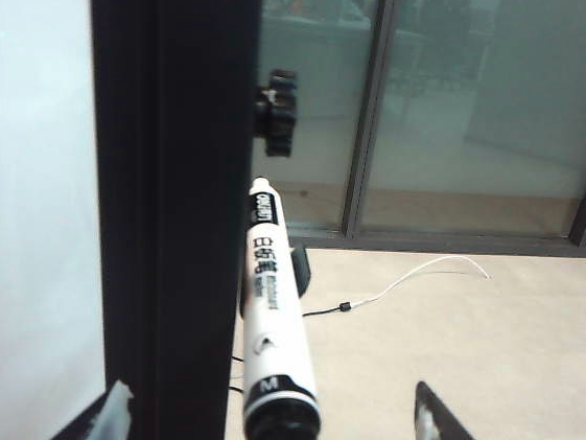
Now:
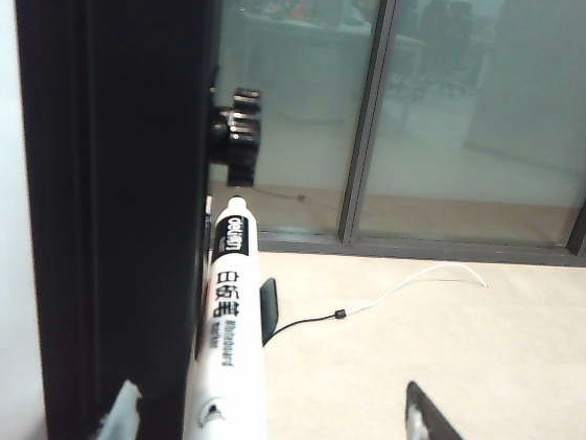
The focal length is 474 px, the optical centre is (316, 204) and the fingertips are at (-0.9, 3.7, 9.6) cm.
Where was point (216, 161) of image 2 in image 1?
[258, 134]
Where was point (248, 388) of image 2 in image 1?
[293, 326]
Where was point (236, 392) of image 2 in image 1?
[284, 329]
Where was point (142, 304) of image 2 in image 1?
[199, 257]
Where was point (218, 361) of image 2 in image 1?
[265, 305]
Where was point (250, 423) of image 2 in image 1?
[297, 352]
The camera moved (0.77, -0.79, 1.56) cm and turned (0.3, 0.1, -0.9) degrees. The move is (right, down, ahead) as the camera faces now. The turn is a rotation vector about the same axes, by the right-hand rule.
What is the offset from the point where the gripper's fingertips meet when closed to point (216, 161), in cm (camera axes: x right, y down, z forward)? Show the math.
Same point in image 1: (258, 134)
Lens distortion: small
Corrected for the turn = (258, 134) rotated by (-0.3, -0.1, 0.9) degrees = (258, 136)
Shift in x = 258 - 216 = 42 px
Pixels from centre = 258 - 316 = -58 px
Depth = (focal length * move right - pixels from centre * move ahead) / shift = (474 * 0.77 - (-58) * 1.56) / 42 = (364.98 - (-90.48)) / 42 = 455.46 / 42 = 10.8 cm
Right of the camera = (x - centre x) * depth / focal length = (216 - 316) * 10.8 / 474 = -2.3 cm
Down from the camera = (y - centre y) * depth / focal length = (161 - 204) * 10.8 / 474 = -1.0 cm
Offset = (right, down, depth) - fingertips = (-2.3, -1.0, 10.8) - (-0.9, 3.7, 9.6) = (-1.4, -4.7, 1.2) cm
Is that point where the fingertips would close? no
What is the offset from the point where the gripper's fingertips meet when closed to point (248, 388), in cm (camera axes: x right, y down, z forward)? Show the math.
Same point in image 1: (293, 326)
Lens distortion: small
Corrected for the turn = (293, 326) rotated by (-0.3, -0.1, 0.9) degrees = (290, 328)
Shift in y = 328 - 388 = -60 px
Pixels from centre = 328 - 204 = 124 px
Depth = (focal length * move down - pixels from centre * move ahead) / shift = (474 * (-0.79) - 124 * 1.56) / (-60) = (-374.46 - 193.44) / (-60) = -567.9 / (-60) = 9.5 cm
Right of the camera = (x - centre x) * depth / focal length = (248 - 316) * 9.5 / 474 = -1.4 cm
Down from the camera = (y - centre y) * depth / focal length = (388 - 204) * 9.5 / 474 = 3.7 cm
Offset = (right, down, depth) - fingertips = (-1.4, 3.7, 9.5) - (-0.9, 3.7, 9.6) = (-0.5, 0.0, -0.1) cm
Is that point where the fingertips would close? yes
